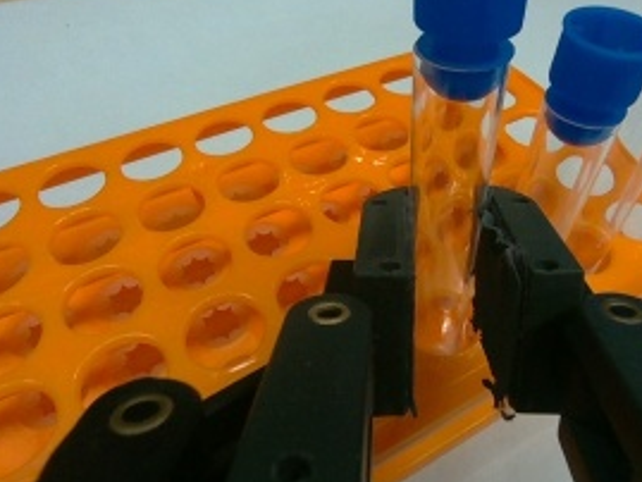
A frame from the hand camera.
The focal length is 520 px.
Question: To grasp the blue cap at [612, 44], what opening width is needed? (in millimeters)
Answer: I'd put it at 14 millimeters.

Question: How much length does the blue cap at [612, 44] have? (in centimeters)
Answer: I'd guess 2.3 centimeters.

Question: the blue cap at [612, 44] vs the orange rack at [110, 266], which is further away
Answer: I'd go with the orange rack.

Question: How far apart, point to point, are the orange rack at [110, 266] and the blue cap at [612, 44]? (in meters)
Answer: 0.125 meters

